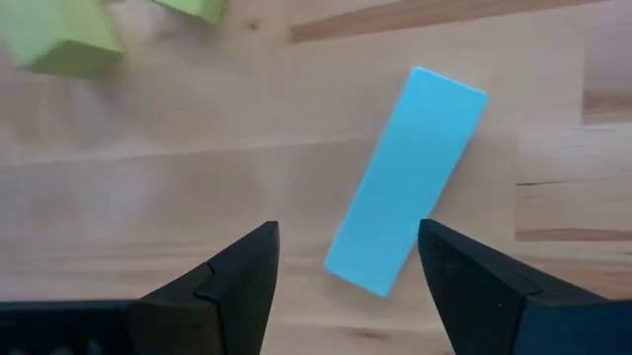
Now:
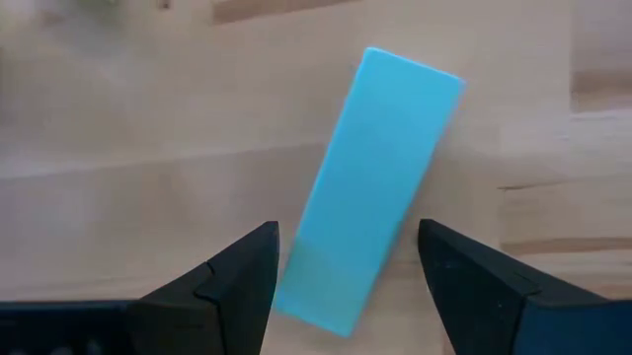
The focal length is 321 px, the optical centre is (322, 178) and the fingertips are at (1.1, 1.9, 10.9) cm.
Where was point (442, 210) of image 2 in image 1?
[469, 199]
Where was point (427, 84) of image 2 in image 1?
[459, 96]
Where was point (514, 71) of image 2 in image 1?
[533, 88]
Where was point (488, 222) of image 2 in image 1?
[506, 211]
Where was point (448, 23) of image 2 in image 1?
[480, 47]
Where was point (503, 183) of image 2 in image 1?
[520, 180]
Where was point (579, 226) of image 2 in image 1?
[584, 219]
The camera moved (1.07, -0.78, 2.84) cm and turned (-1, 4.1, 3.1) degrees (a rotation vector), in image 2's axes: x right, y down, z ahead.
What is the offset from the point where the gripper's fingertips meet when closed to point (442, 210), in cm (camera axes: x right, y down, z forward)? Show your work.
Match in image 1: (469, 199)
Lens distortion: small
Corrected for the turn = (469, 199) rotated by (1, -4.1, -3.1) degrees = (443, 186)
Shift in y = 186 - 210 = -24 px
Pixels from centre = 186 - 178 = 8 px
Depth = (focal length * move down - pixels from centre * move ahead) / shift = (321 * (-0.78) - 8 * 2.84) / (-24) = (-250.38 - 22.72) / (-24) = -273.1 / (-24) = 11.4 cm
Right of the camera = (x - centre x) * depth / focal length = (442 - 322) * 11.4 / 321 = 4.3 cm
Down from the camera = (y - centre y) * depth / focal length = (210 - 178) * 11.4 / 321 = 1.1 cm
From the fingertips = (right, down, depth) - fingertips = (4.3, 1.1, 11.4) - (1.1, 1.9, 10.9) = (3.2, -0.8, 0.5) cm
Between the fingers? maybe
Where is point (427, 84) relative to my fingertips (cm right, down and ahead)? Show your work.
Match in image 1: (459, 96)
Lens distortion: small
Corrected for the turn = (459, 96) rotated by (1, -4.1, -3.1) degrees = (429, 86)
Shift in x = 429 - 427 = 2 px, too small to triangulate
Depth: about 9.0 cm
Right of the camera = (x - centre x) * depth / focal length = (427 - 322) * 9.0 / 321 = 2.9 cm
Down from the camera = (y - centre y) * depth / focal length = (84 - 178) * 9.0 / 321 = -2.6 cm
From the fingertips = (right, down, depth) - fingertips = (2.9, -2.6, 9.0) - (1.1, 1.9, 10.9) = (1.8, -4.5, -1.9) cm
Between the fingers? no
